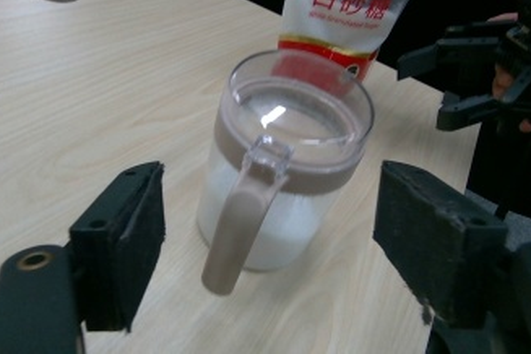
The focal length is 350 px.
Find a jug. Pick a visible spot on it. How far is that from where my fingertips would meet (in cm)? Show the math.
Where the fingertips would meet: at (273, 182), depth ≈ 11.4 cm
Jug: at (294, 112), depth ≈ 19.5 cm
Ahead = object depth - fingertip depth = 19.5 - 11.4 = 8.1 cm
Right of the fingertips ≈ 1.8 cm
Down from the fingertips ≈ -3.3 cm
Straight-line distance = √(ahead² + right² + down²) = √(8.1² + 1.8² + (-3.3)²) = 8.9 cm
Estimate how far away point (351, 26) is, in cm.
33.1
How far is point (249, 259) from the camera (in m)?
0.209
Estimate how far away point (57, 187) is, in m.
0.232
